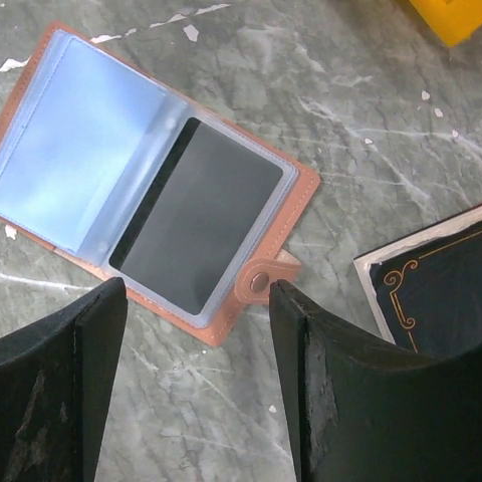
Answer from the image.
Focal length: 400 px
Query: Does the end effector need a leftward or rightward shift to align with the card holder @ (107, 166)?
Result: left
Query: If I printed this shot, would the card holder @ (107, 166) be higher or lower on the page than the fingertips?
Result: higher
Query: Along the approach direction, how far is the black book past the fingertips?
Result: 1.8 centimeters
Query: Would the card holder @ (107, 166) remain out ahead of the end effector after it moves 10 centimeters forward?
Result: no
